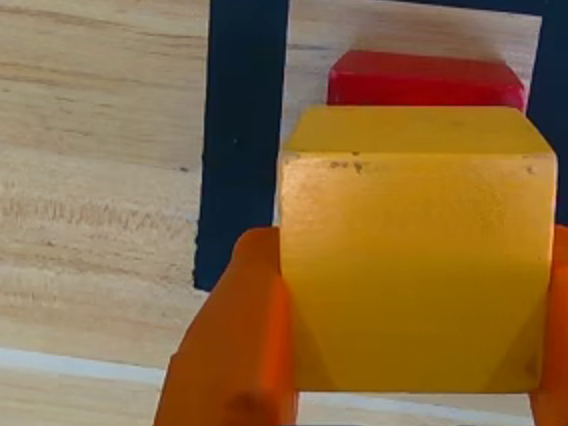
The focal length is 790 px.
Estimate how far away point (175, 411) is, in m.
0.10
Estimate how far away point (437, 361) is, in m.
0.13
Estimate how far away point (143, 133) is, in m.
0.20
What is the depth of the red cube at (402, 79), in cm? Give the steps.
Real size ≈ 4.3 cm
Endpoints: (329, 77), (521, 83)
Size in pixels = √((521 − 329)² + (83 − 77)²) = 192 px
Distance from the camera = focal length × real size ÷ size in pixels = 790 × 4.3 ÷ 192 = 17.7 cm
